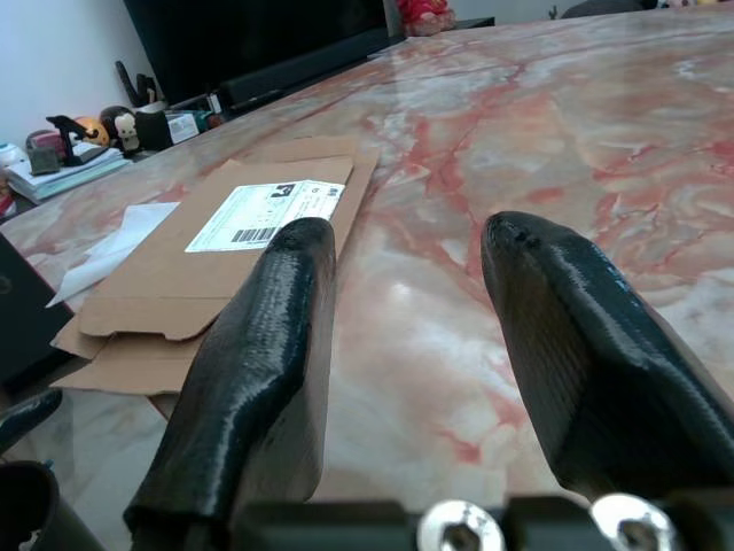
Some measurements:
1. At what distance from the camera does pixel (188, 118) appear? (in mm)
About 1290 millimetres
2. At what distance from the camera does pixel (663, 202) appear? (in mm)
About 267 millimetres
3. At what distance from the camera does pixel (362, 287) appear? (in mm)
About 264 millimetres
4. At what distance from the camera does pixel (109, 227) appear? (in mm)
About 447 millimetres
5. At what distance from the camera does pixel (267, 192) appear? (in mm)
About 380 millimetres
6. At what distance from the camera does pixel (359, 108) appear? (in mm)
About 591 millimetres
